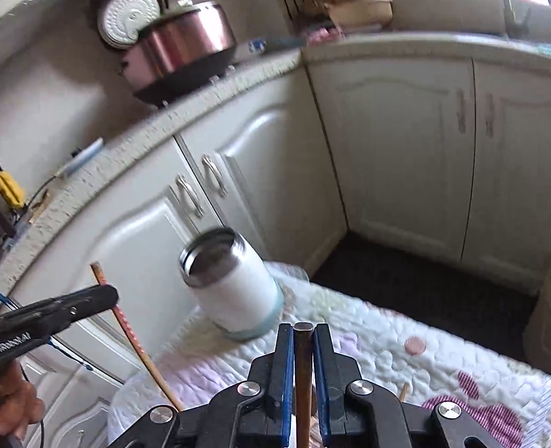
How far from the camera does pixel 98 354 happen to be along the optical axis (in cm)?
46.3

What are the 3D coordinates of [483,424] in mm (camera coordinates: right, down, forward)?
(206, 193, 169)

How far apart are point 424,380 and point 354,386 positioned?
0.777ft

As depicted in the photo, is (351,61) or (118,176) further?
(351,61)

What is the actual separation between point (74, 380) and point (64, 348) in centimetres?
8.4

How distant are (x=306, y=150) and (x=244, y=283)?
0.592m

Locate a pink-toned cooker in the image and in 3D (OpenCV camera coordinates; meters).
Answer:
[185,50], at (-0.206, -0.394, 0.526)

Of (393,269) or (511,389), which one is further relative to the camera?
(393,269)

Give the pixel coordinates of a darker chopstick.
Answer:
(303, 399)

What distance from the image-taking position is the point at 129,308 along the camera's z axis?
1.682 feet

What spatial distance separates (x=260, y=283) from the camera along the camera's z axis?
335mm

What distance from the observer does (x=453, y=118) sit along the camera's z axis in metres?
0.548

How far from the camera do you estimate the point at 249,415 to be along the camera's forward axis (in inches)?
2.60

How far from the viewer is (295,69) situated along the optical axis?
70.1 cm

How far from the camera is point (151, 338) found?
0.559m

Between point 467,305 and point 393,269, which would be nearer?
point 467,305

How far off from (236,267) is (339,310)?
0.466ft

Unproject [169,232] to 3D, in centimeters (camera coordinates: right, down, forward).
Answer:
(-21.8, 1.3, 55.8)

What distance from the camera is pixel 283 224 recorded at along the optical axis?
2.680 feet
